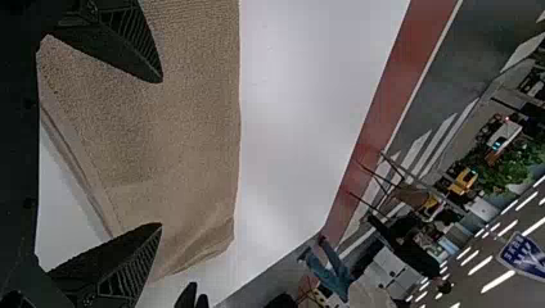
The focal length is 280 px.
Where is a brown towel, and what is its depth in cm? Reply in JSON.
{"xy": [147, 137], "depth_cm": 27.0}
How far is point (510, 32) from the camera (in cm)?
397.9
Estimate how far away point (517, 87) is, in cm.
657.9
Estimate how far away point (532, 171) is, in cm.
798.2
